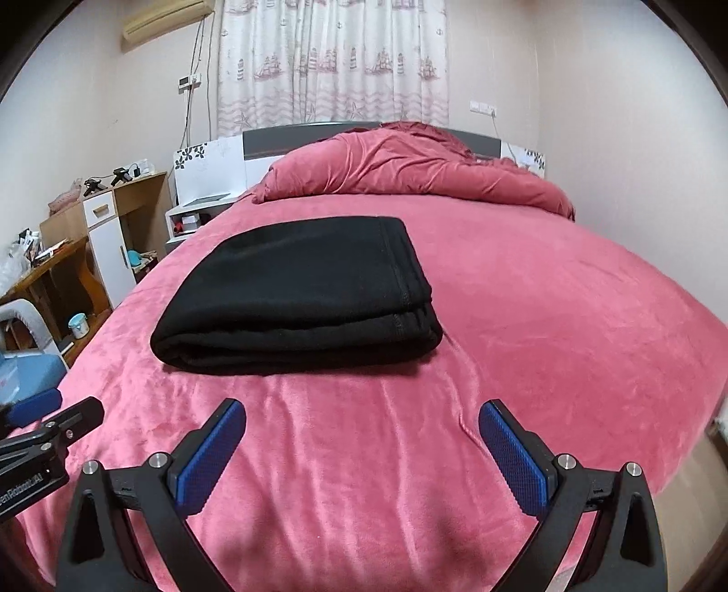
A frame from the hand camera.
The point at <427, 474> sits seven inches from the camera.
The point at <240, 220> sits thirty-one inches from the camera.
The point at <594, 379> sits nine inches from the camera.
